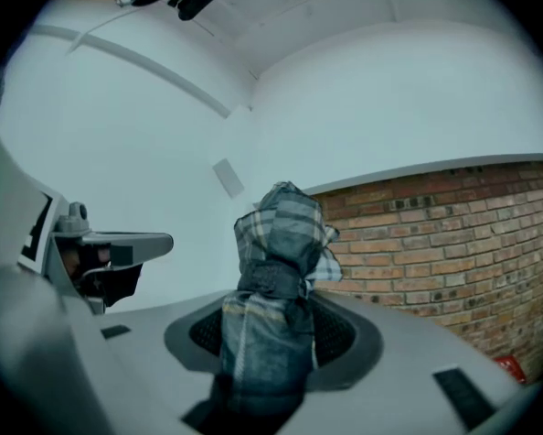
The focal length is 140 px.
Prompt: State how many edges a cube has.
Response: Twelve edges

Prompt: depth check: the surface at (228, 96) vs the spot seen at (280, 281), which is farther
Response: the surface at (228, 96)

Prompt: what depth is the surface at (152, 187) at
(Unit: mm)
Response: 522 mm

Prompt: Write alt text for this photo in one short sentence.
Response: A plaid fabric bundle stands upright on a grey surface in a room with white walls and exposed brick.

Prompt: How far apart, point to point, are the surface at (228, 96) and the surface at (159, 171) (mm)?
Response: 863 mm

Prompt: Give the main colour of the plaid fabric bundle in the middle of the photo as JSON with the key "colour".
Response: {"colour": "blue"}

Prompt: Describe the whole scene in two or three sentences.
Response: A wide-angle view shows a rolled or folded plaid cloth with a band around it, upright in the centre above a grey surface. Pale walls rise behind it, with a section of brick wall on the right. Part of a grey device with a dark, shiny piece is visible on the left.

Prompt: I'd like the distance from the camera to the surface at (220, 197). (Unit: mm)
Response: 839 mm

